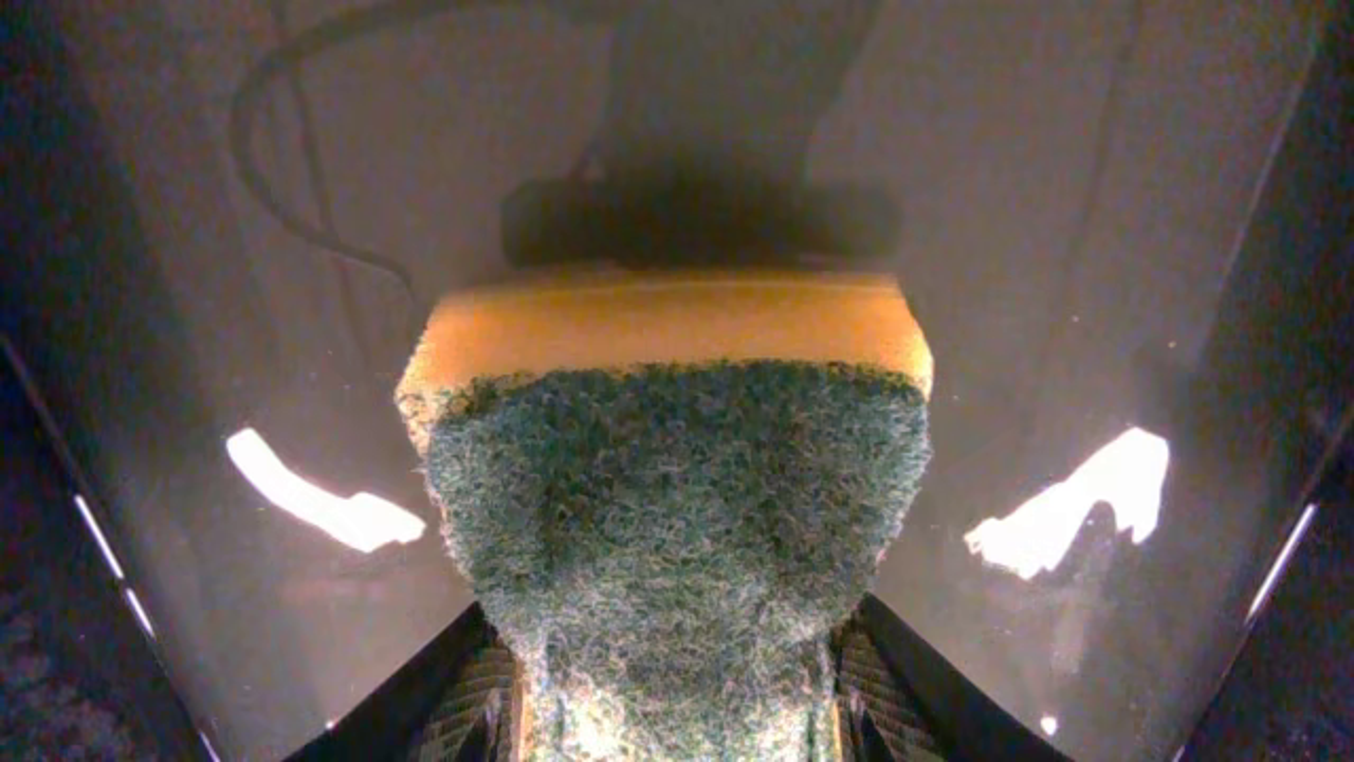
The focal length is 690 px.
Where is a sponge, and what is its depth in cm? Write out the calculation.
Position in the image: (673, 466)
Edges: (445, 516), (904, 516)
Size in pixels = 904 − 445 = 459 px
Physical size ≈ 5.0 cm
Depth = focal length × physical size ÷ size in pixels = 690 × 5.0 ÷ 459 = 7.5 cm
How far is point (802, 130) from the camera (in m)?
0.076
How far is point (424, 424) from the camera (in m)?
0.069
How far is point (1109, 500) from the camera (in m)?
0.098
